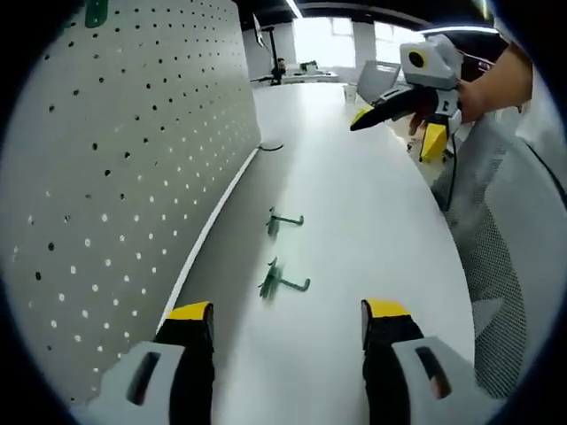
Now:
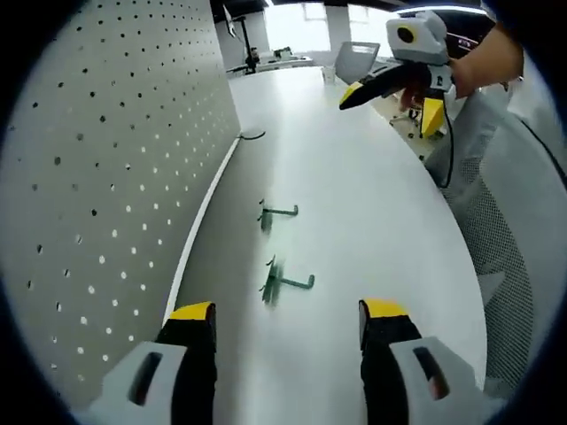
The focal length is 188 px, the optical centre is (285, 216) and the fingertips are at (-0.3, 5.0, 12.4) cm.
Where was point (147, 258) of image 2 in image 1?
[151, 264]
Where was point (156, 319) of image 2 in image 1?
[153, 321]
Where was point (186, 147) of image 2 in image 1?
[208, 152]
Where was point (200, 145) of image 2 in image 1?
[221, 152]
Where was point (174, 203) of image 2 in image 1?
[182, 215]
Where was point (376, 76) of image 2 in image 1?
[387, 99]
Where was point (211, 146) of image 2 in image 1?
[231, 153]
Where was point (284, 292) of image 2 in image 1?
[281, 292]
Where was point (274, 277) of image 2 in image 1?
[274, 277]
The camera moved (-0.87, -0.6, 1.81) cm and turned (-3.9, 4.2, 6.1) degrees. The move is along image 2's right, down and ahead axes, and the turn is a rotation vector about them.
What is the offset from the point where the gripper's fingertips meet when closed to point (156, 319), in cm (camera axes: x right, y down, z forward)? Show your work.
Same point in image 1: (153, 321)
Lens distortion: too large to triangulate
Depth by eye ~ 13.3 cm
Right of the camera ~ -12.9 cm
Down from the camera ~ 10.3 cm
From the fingertips = (right, down, depth) - fingertips = (-12.9, 10.3, 13.3) - (-0.3, 5.0, 12.4) = (-12.6, 5.3, 0.9) cm
Would the fingertips close on that exact spot? no
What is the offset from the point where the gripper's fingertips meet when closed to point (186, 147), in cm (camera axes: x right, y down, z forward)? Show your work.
Same point in image 1: (208, 152)
Lens distortion: too large to triangulate
Depth by eye ~ 20.2 cm
Right of the camera ~ -12.5 cm
Down from the camera ~ -8.7 cm
From the fingertips = (right, down, depth) - fingertips = (-12.5, -8.7, 20.2) - (-0.3, 5.0, 12.4) = (-12.2, -13.7, 7.8) cm
Would the fingertips close on that exact spot? no
